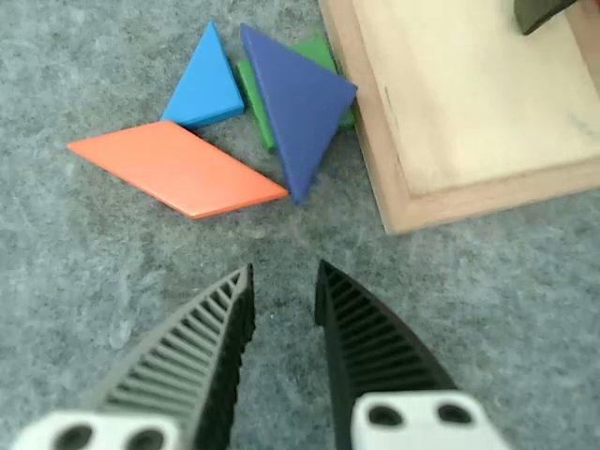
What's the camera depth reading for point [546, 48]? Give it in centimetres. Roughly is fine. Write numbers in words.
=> Seventeen centimetres.
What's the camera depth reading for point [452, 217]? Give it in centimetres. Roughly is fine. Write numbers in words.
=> Fourteen centimetres.
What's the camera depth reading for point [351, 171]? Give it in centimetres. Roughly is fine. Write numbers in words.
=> Fifteen centimetres.
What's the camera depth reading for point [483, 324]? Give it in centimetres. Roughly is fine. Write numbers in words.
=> Fourteen centimetres.
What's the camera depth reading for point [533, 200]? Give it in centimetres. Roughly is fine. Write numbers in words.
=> Fifteen centimetres.
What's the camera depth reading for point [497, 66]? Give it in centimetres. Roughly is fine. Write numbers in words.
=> Sixteen centimetres.
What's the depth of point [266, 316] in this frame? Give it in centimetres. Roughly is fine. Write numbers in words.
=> Fourteen centimetres.
